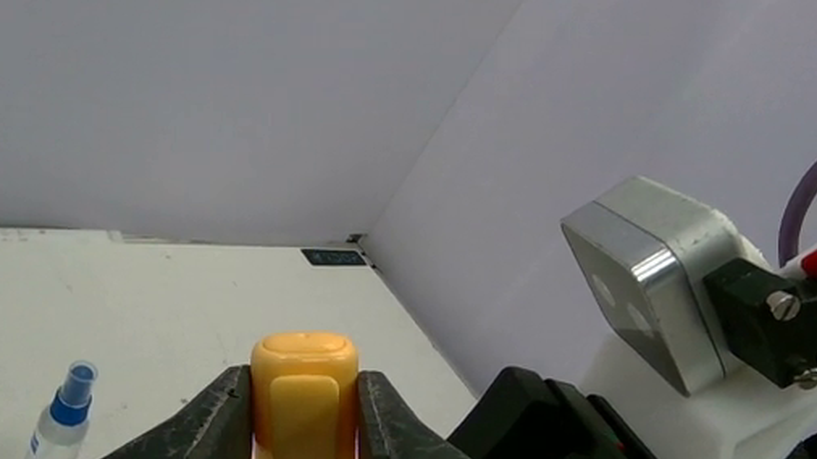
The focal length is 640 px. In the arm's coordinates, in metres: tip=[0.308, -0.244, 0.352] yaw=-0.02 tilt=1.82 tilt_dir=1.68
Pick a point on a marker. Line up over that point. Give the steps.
Marker: at (302, 453)
Spot straight below the gripper: (304, 384)
Offset right in the image ~ 0.002 m
Offset up in the image ~ -0.017 m
Image right, in the arm's axes = (cos(yaw), sin(yaw)) = (cos(-0.02), sin(-0.02)) = (1.000, -0.020)
Image up, in the arm's axes = (-sin(yaw), cos(yaw)) = (0.020, 1.000)
Move = offset right * image right + offset up * image up = 0.002 * (1.000, -0.020) + (-0.017) * (0.020, 1.000) = (0.002, -0.017) m
Target = tip + move = (0.308, -0.244) + (0.002, -0.017) = (0.310, -0.261) m
Distance to move = sqrt(0.002**2 + (-0.017)**2) = 0.017 m
Lined up before moving (within 0.02 m)? 0.017 < 0.02, so yes
